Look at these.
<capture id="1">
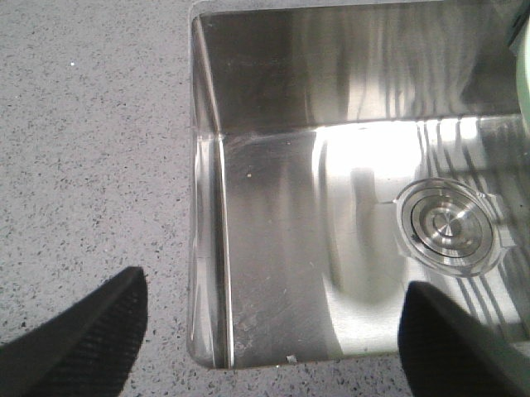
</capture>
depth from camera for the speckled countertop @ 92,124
About 32.6 centimetres from the camera.
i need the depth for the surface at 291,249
47.8 centimetres.
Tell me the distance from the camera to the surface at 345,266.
Roughly 47.2 centimetres from the viewpoint.
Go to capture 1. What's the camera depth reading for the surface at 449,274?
Depth: 47.5 centimetres.
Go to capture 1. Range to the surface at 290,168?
I'd estimate 53.8 centimetres.
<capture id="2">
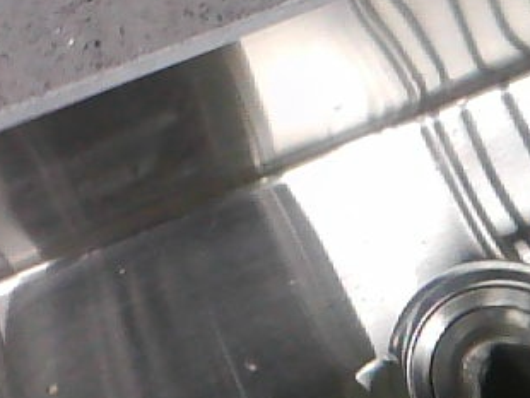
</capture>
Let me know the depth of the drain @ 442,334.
Roughly 50.9 centimetres.
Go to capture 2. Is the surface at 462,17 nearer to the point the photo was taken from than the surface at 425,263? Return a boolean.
True
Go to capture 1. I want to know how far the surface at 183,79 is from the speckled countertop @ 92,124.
It's about 8.6 centimetres.
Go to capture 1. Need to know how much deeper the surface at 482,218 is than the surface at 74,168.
Looks like 20.8 centimetres.
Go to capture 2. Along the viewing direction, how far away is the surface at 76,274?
I'd estimate 49.5 centimetres.
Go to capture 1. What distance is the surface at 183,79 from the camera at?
35.4 centimetres from the camera.
